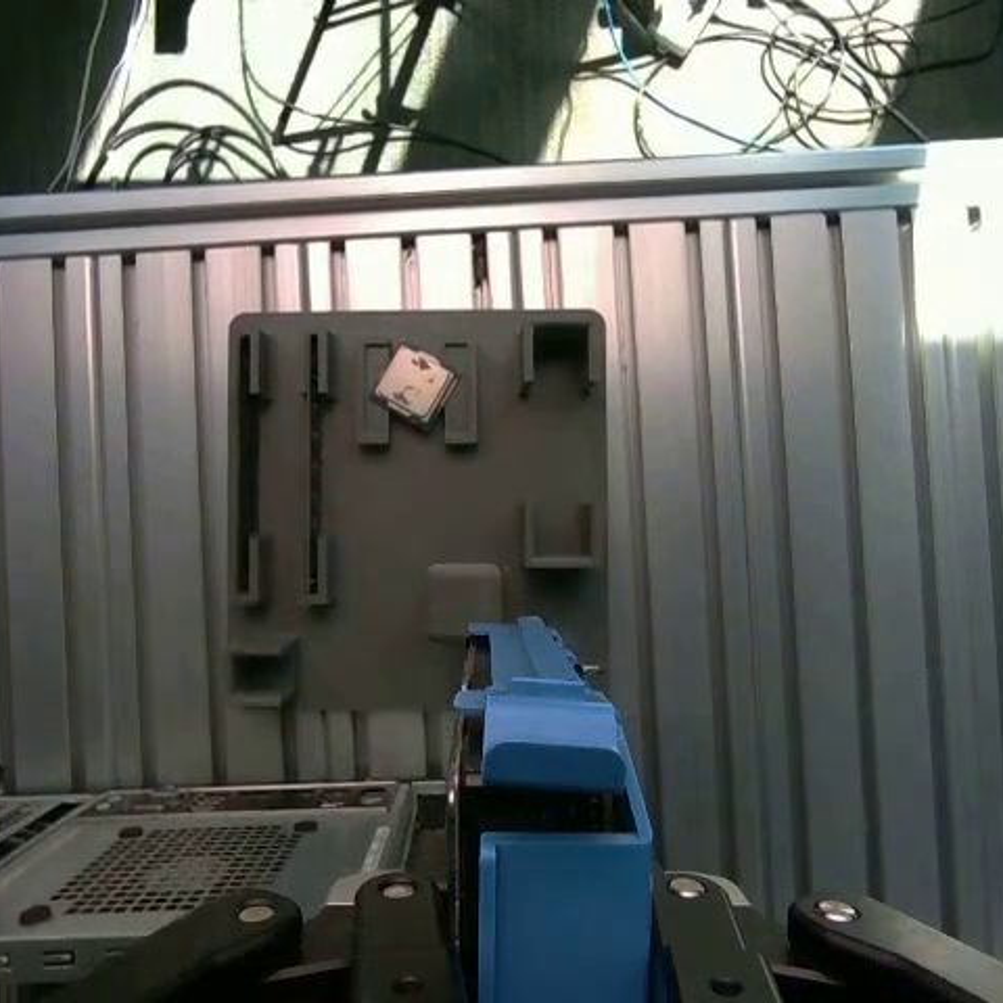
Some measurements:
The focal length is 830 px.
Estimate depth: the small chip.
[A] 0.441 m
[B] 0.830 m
[A] 0.441 m
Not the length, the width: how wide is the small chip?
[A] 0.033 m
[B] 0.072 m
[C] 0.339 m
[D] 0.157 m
[A] 0.033 m
